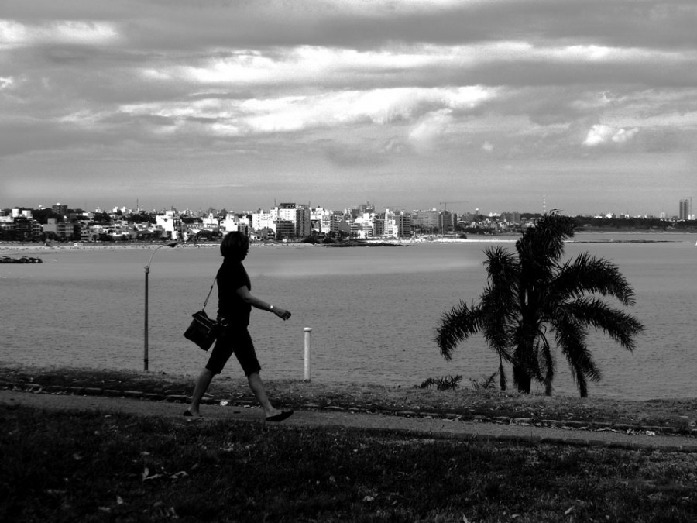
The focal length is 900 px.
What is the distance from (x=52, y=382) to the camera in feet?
42.7

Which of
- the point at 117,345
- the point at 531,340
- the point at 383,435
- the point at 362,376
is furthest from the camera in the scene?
the point at 117,345

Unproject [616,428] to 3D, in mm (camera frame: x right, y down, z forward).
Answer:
(2896, 1805, 9742)

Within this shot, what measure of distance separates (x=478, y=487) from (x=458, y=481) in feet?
0.62

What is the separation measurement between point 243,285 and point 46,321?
4624cm

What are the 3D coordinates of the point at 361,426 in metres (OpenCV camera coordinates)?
(0.13, 1.70, 9.32)

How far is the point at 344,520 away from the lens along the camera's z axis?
20.3 feet

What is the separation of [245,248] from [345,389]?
4.71 meters

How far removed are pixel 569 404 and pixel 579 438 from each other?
3.15 metres

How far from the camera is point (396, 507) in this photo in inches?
254

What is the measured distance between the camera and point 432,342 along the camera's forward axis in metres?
43.4

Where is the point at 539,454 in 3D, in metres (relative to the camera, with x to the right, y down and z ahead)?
(1.67, 1.69, 7.92)

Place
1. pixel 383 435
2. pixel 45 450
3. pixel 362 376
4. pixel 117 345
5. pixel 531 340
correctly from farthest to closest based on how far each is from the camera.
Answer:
1. pixel 117 345
2. pixel 362 376
3. pixel 531 340
4. pixel 383 435
5. pixel 45 450

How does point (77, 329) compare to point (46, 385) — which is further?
point (77, 329)

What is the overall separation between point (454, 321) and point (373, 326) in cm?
3160

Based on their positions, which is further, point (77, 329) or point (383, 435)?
point (77, 329)

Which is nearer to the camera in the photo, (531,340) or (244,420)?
(244,420)

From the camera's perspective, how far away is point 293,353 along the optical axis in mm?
37781

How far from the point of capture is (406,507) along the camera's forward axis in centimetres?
646

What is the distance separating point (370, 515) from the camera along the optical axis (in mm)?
6250

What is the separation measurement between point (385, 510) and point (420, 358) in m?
31.0

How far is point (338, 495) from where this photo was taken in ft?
21.7

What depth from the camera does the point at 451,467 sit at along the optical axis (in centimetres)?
736
